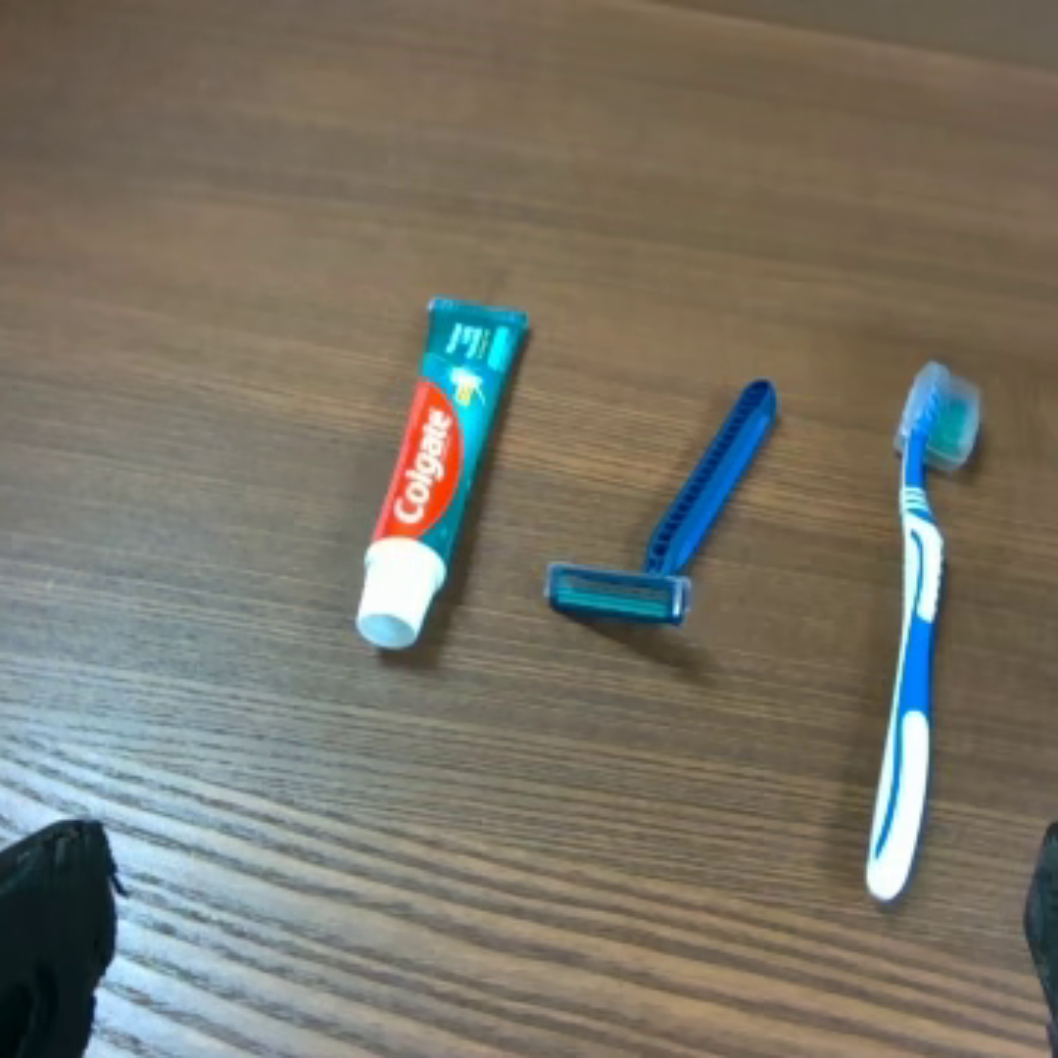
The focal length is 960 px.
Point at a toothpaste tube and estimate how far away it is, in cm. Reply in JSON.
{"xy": [474, 336], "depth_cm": 32.1}
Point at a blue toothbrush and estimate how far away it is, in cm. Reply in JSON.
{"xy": [938, 427], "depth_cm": 31.4}
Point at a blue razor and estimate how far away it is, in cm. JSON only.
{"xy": [645, 598], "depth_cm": 25.8}
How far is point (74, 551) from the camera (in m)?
0.265
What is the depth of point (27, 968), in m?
0.081
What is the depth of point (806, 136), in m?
0.457
